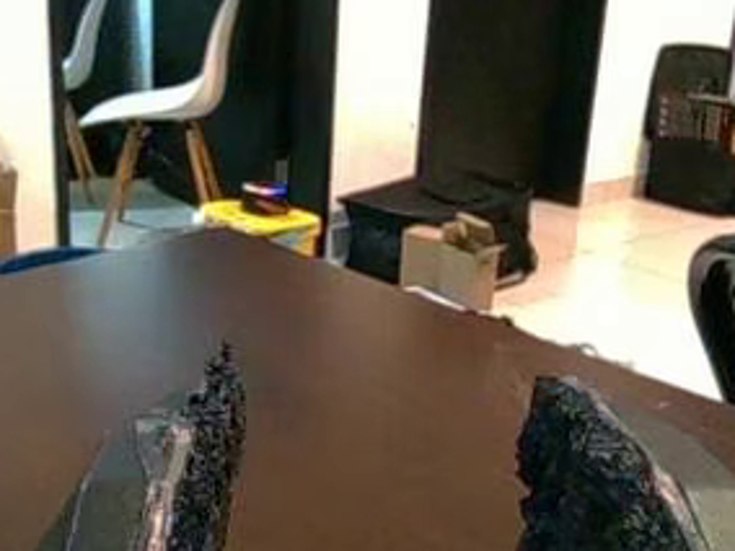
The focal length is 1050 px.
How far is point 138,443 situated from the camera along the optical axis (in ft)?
0.303

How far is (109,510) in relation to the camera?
0.083 m

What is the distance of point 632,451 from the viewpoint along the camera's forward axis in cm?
9.7

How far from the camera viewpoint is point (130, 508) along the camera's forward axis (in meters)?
0.083

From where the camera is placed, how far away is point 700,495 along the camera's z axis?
0.091 metres

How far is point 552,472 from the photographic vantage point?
0.107m

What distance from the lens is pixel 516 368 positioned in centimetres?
68.1
